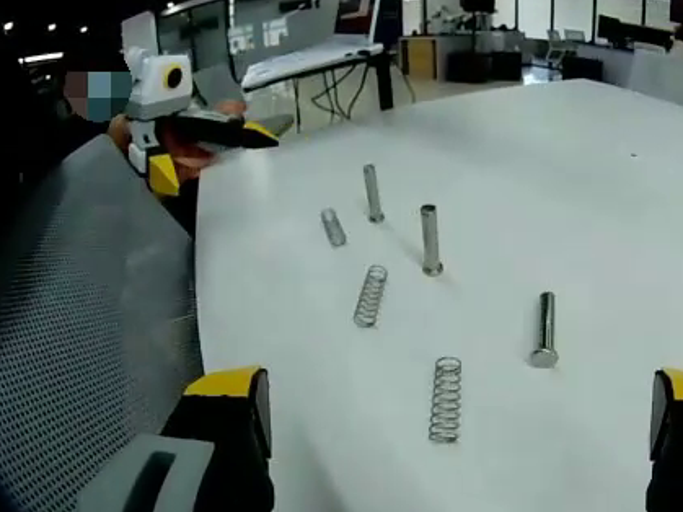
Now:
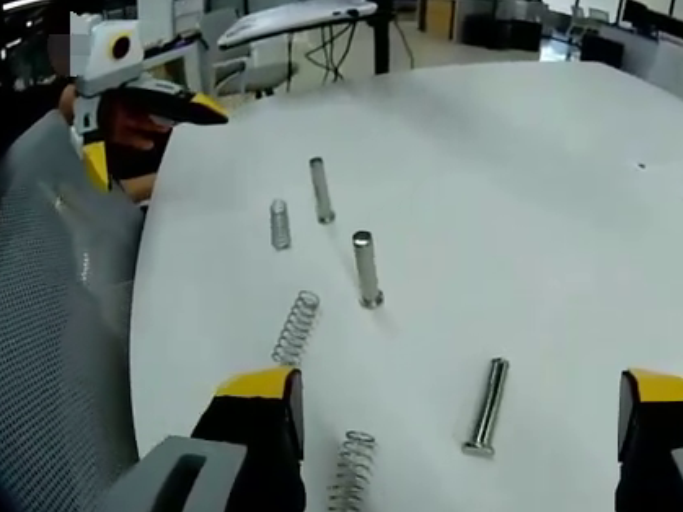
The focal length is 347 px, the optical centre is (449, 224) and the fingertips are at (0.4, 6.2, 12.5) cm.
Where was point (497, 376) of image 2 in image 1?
[547, 304]
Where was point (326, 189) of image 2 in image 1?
[377, 193]
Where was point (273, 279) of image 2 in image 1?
[335, 268]
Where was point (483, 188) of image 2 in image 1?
[504, 183]
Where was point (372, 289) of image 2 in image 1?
[434, 259]
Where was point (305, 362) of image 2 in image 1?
[381, 321]
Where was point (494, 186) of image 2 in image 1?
[513, 181]
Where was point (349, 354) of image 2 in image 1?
[422, 308]
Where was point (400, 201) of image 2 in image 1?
[441, 197]
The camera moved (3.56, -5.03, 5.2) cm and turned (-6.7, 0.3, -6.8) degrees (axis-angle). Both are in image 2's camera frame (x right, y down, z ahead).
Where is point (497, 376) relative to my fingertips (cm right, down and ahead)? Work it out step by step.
Match in image 1: (547, 304)
Lens distortion: small
Corrected for the turn = (547, 304) rotated by (6.7, -0.3, 6.8) degrees = (535, 273)
Disparity in y = 273 − 376 = -103 px
Pixels from centre = 273 − 224 = 49 px
Depth = (focal length × move down − pixels from centre × move ahead) ÷ disparity = (347 × (-5.03) − 49 × 5.2) ÷ (-103) = (-1745.41 − 254.8) ÷ (-103) = -2000.21 ÷ (-103) = 19.4 cm
Right of the camera ≈ 2.9 cm
Down from the camera ≈ 9.2 cm
From the fingertips = (right, down, depth) − fingertips = (2.9, 9.2, 19.4) − (0.4, 6.2, 12.5) = (2.5, 3.0, 6.9) cm
If I closed now, would that point be between the fingertips? no
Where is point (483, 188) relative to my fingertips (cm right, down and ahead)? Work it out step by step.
Match in image 1: (504, 183)
Lens distortion: small
Corrected for the turn = (504, 183) rotated by (6.7, -0.3, 6.8) degrees = (510, 148)
Disparity in y = 148 − 188 = -40 px
Pixels from centre = 148 − 224 = -76 px
Depth = (focal length × move down − pixels from centre × move ahead) ÷ disparity = (347 × (-5.03) − (-76) × 5.2) ÷ (-40) = (-1745.41 − (-395.2)) ÷ (-40) = -1350.21 ÷ (-40) = 33.8 cm
Right of the camera = (x − centre x) × depth ÷ focal length = (483 − 449) × 33.8 ÷ 347 = 3.3 cm
Down from the camera = (y − centre y) × depth ÷ focal length = (188 − 224) × 33.8 ÷ 347 = -3.5 cm
From the fingertips = (right, down, depth) − fingertips = (3.3, -3.5, 33.8) − (0.4, 6.2, 12.5) = (2.9, -9.7, 21.3) cm
If I closed now, would that point be between the fingertips? no
